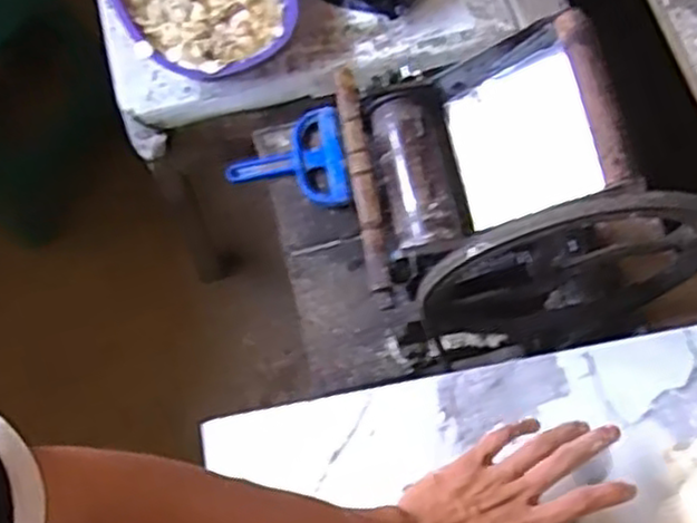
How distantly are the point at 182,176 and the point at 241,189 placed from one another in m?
0.125

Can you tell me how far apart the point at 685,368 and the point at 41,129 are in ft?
4.406

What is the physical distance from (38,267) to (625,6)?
4.169ft

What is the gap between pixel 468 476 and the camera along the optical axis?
55.4cm

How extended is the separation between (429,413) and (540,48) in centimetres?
33.8

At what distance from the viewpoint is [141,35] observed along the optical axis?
1.026 meters

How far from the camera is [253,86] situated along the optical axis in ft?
3.524

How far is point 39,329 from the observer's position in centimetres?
176.0

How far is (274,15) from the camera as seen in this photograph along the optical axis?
1045mm

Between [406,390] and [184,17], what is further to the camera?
[184,17]

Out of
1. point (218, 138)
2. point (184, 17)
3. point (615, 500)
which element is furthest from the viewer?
point (218, 138)

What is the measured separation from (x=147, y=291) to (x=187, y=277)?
0.107 m

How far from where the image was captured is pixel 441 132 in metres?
0.756

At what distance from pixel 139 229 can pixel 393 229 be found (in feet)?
3.490

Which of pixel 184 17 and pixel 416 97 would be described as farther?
pixel 184 17

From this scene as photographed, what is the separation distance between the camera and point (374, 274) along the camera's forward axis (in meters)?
0.688

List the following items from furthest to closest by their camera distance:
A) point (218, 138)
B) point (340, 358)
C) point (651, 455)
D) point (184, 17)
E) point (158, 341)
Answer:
point (158, 341) > point (218, 138) > point (184, 17) > point (340, 358) > point (651, 455)

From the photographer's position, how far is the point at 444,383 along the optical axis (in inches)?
25.64

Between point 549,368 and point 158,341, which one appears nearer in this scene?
point 549,368

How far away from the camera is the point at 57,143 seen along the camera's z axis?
63.48 inches

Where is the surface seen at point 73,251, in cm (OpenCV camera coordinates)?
(-58.3, -2.0, 170.9)

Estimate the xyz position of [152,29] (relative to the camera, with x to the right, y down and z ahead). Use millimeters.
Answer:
(-253, -299, 1045)

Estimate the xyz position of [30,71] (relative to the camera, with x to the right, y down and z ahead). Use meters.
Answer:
(-0.596, -0.355, 1.525)
